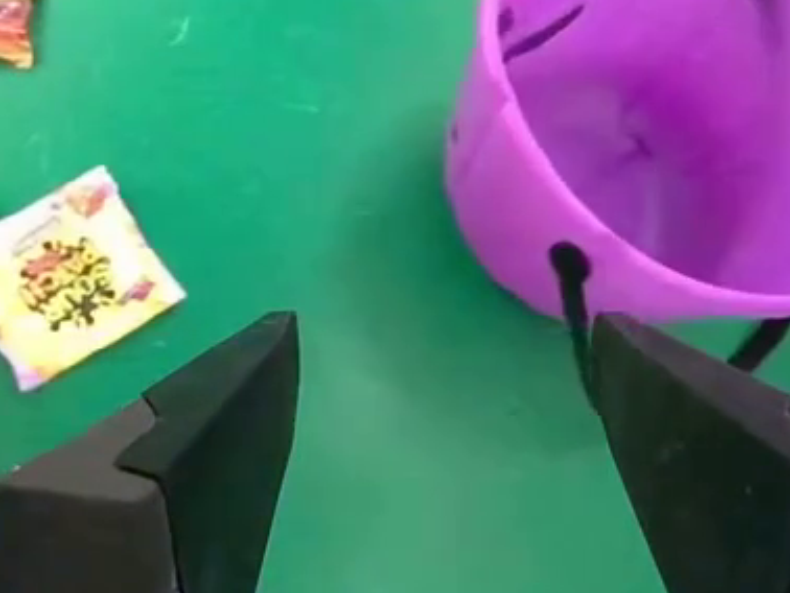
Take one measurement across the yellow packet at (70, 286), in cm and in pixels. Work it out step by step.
Real size ~ 7.5 cm
Endpoints: (24, 209), (106, 347)
Size in pixels = sqrt((106 - 24)**2 + (347 - 209)**2) = 161 px
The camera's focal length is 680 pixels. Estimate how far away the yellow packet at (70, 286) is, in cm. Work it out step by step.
Distance = focal length * real size / size in pixels = 680 * 7.5 / 161 = 31.7 cm
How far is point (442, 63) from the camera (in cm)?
38.6
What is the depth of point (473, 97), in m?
0.25
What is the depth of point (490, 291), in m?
0.35
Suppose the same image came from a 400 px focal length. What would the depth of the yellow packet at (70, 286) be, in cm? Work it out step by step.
Distance = focal length * real size / size in pixels = 400 * 7.5 / 161 = 18.6 cm
